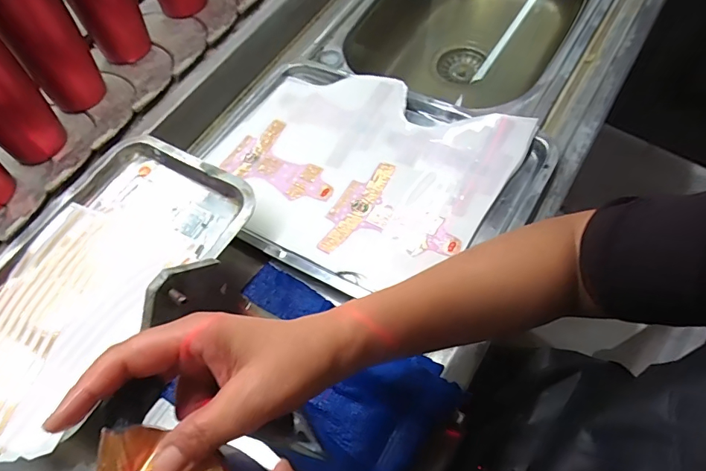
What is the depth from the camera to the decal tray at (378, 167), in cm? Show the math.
Edge pixels: (215, 139), (519, 225)
True size across the view: about 37.0 cm
Size in the image = sqrt((519 - 215)^2 + (225 - 139)^2) = 316 px
Focal length: about 440 px
Depth = focal length * true size / size in the image = 440 * 37.0 / 316 = 51.5 cm
